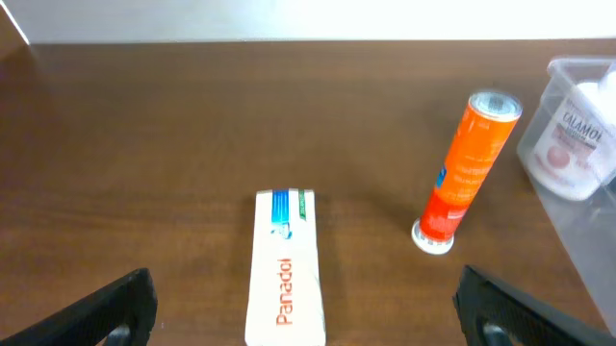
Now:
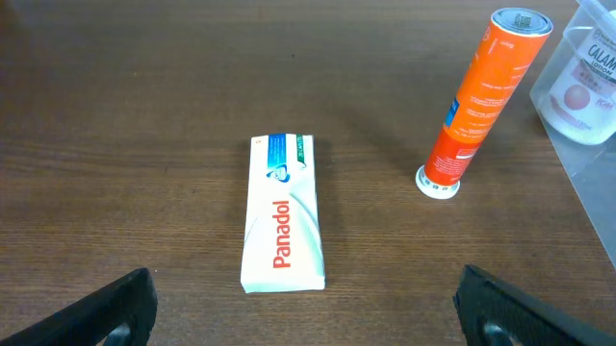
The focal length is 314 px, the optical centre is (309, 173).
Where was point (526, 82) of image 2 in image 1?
[513, 137]
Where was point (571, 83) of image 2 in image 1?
[551, 144]
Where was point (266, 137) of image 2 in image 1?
[270, 195]
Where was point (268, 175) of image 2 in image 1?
[272, 232]
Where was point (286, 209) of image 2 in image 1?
[288, 266]
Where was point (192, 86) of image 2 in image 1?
[201, 142]
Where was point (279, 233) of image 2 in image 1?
[282, 290]
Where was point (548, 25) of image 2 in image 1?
[517, 110]
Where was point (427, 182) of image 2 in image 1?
[422, 237]
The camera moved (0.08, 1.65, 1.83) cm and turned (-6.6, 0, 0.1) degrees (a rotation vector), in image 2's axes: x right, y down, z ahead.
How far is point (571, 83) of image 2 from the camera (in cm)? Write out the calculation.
In image 1: (551, 144)
Lens distortion: small
Without the rotation = (551, 144) rotated by (6.6, 0, -0.1) degrees = (555, 107)
Shift in y = 107 - 83 = 24 px
Pixels from centre = 107 - 173 = -66 px
Depth = (focal length · move down - pixels from centre · move ahead) / shift = (314 · 1.65 - (-66) · 1.83) / 24 = (518.1 - (-120.78)) / 24 = 638.88 / 24 = 26.6 cm
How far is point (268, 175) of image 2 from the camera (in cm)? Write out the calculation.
In image 1: (272, 232)
Lens distortion: small
Without the rotation = (272, 232) rotated by (6.6, 0, -0.1) degrees = (273, 195)
Shift in y = 195 - 175 = 20 px
Pixels from centre = 195 - 173 = 22 px
Depth = (focal length · move down - pixels from centre · move ahead) / shift = (314 · 1.65 - 22 · 1.83) / 20 = (518.1 - 40.26) / 20 = 477.84 / 20 = 23.9 cm
